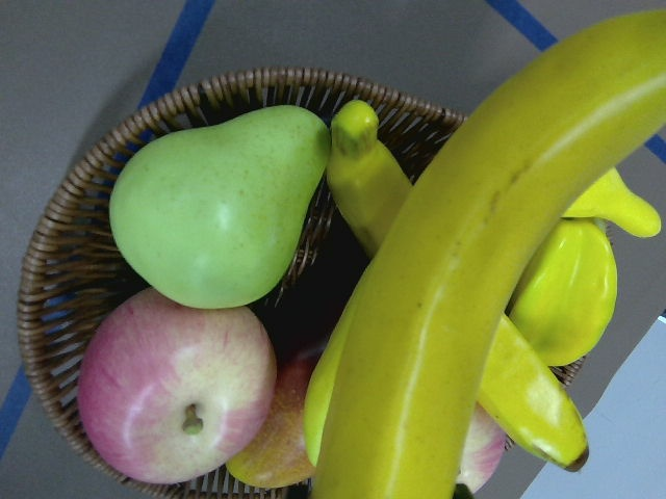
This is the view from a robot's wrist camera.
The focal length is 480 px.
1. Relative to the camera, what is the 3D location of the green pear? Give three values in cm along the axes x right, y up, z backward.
(-4.2, 1.7, -16.6)
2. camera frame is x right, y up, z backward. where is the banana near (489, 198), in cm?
(3.3, 1.1, -10.1)
